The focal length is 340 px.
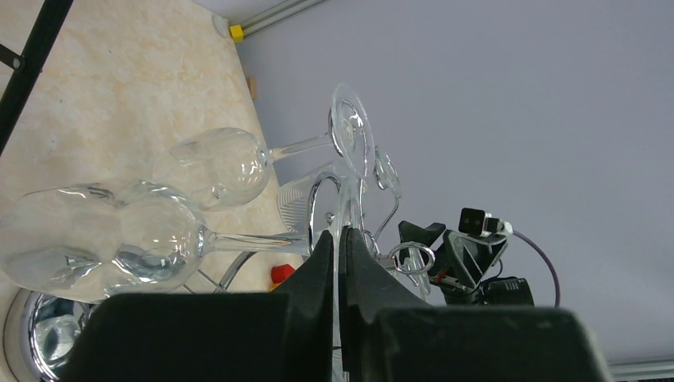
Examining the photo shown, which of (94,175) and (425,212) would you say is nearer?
(94,175)

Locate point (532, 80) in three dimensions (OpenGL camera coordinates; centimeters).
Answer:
(40.2, 23.4, -72.3)

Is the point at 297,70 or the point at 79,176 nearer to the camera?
the point at 79,176

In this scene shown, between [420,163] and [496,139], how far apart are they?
174mm

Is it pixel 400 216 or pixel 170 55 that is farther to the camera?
pixel 400 216

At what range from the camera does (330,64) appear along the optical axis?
2.770ft

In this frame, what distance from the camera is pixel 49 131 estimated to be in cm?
37.6

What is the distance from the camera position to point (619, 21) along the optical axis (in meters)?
0.662

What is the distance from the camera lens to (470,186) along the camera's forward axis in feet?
2.615

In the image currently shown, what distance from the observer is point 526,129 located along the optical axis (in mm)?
742

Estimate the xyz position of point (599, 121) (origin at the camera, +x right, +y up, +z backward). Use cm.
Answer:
(52.9, 14.3, -69.9)

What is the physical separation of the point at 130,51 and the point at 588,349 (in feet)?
2.080

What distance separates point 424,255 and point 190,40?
0.590m

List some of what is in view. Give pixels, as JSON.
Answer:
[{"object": "hanging wine glass", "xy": [151, 239]}]

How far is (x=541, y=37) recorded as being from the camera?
0.704 metres

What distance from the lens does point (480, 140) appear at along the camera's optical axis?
774 mm

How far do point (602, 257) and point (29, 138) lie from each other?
995 millimetres

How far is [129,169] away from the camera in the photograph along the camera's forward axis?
459 mm
